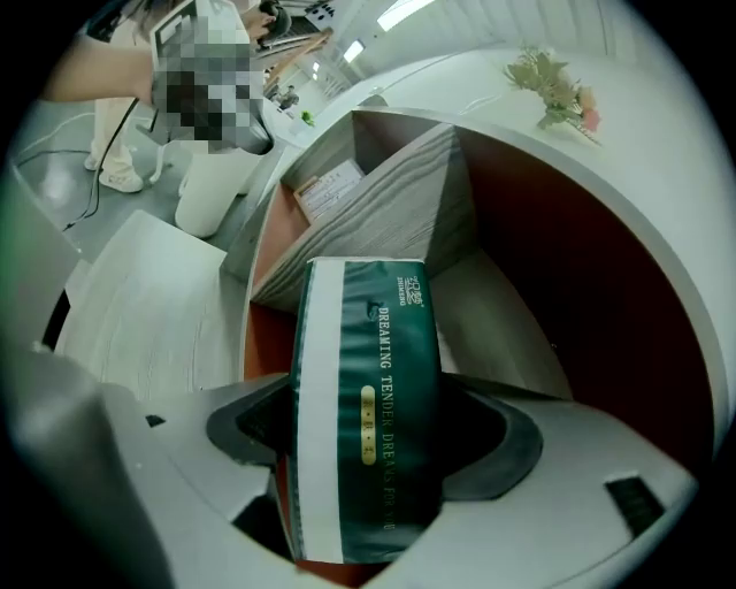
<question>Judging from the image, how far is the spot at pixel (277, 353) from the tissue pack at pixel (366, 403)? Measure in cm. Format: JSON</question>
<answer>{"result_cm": 10.0}</answer>
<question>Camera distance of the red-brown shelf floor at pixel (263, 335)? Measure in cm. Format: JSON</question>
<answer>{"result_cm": 14.3}</answer>
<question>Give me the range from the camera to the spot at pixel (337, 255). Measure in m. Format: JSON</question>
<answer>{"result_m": 0.133}</answer>
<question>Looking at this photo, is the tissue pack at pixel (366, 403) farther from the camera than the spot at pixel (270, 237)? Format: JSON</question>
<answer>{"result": false}</answer>
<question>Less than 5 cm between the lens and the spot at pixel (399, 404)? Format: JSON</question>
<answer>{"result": false}</answer>
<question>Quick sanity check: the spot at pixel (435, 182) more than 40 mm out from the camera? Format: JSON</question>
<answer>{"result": true}</answer>
